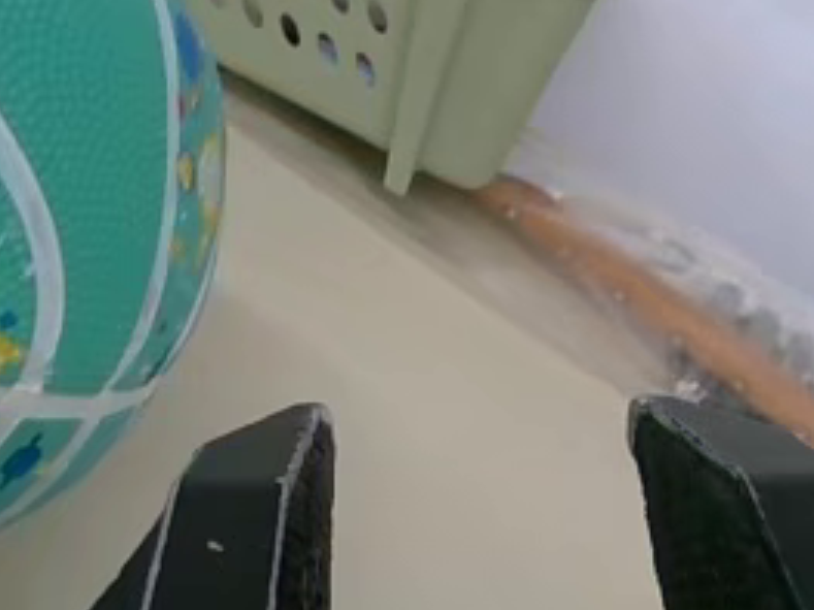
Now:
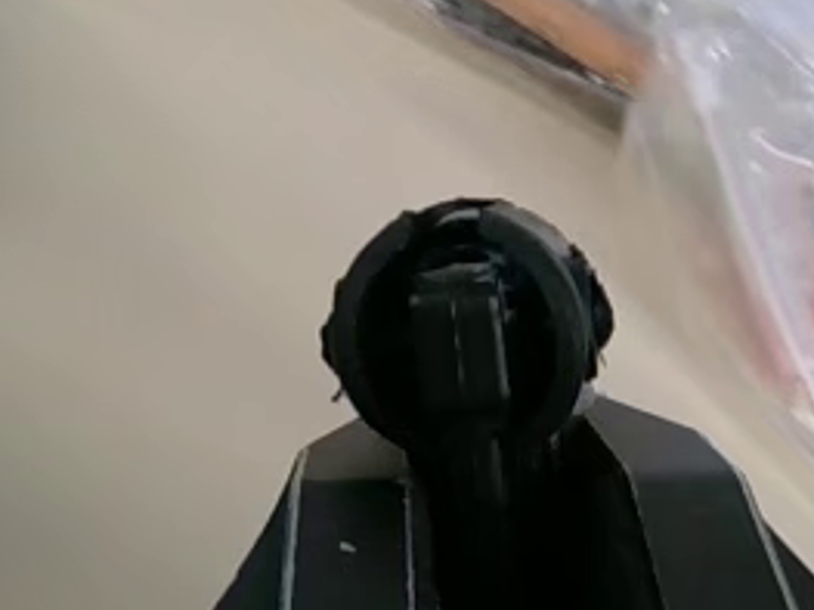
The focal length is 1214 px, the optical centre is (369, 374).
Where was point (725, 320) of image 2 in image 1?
out of view
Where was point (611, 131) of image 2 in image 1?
out of view
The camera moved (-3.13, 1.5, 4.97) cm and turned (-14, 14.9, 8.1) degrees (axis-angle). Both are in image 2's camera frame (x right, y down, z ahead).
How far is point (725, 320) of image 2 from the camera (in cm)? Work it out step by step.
Match in image 1: out of view, so can't triangulate
Depth ≈ 38.4 cm
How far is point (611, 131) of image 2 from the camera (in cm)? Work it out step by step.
Match in image 1: out of view, so can't triangulate
Depth ≈ 46.9 cm
